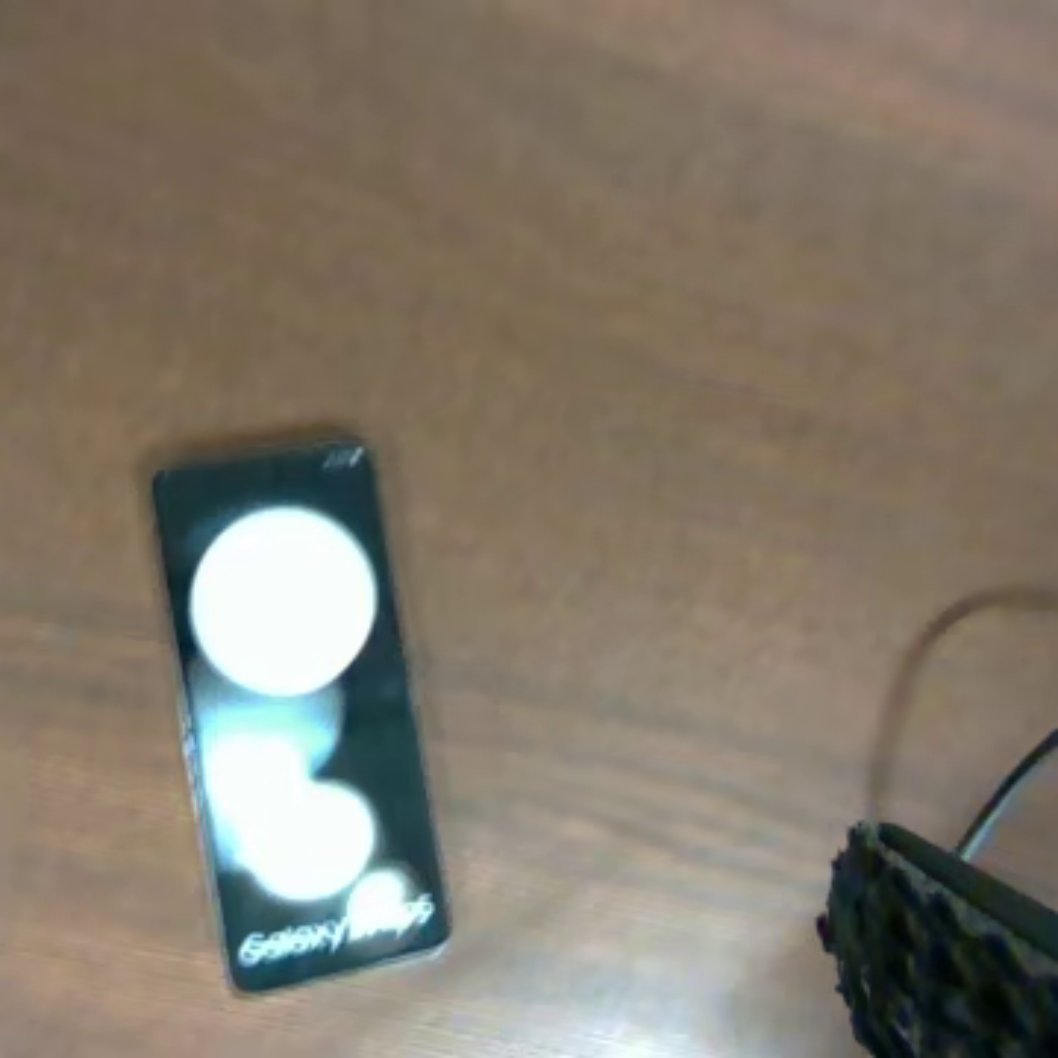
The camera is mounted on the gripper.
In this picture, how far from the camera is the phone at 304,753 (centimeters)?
30.2 cm
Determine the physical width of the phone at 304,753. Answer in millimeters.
72 mm
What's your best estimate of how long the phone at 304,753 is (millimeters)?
165 mm
